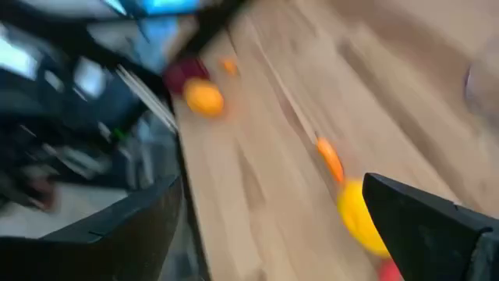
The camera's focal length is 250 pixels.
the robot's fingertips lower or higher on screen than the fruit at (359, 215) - higher
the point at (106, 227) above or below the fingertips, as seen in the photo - below
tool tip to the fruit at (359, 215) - 5.6 in
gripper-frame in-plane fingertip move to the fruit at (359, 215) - right by 3.1 in / down by 3.2 in
